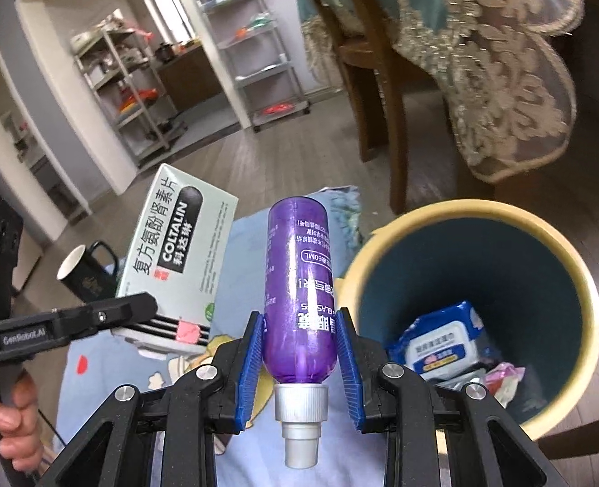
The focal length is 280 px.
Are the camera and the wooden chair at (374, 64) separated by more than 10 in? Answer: Yes
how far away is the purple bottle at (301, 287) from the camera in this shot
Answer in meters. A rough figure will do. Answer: About 0.12 m
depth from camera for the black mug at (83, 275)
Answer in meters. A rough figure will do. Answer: About 0.38 m
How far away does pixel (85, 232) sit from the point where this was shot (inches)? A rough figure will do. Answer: About 67 in
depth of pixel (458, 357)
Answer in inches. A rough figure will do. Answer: About 12 in
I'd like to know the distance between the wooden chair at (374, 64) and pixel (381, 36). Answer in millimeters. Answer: About 83 mm
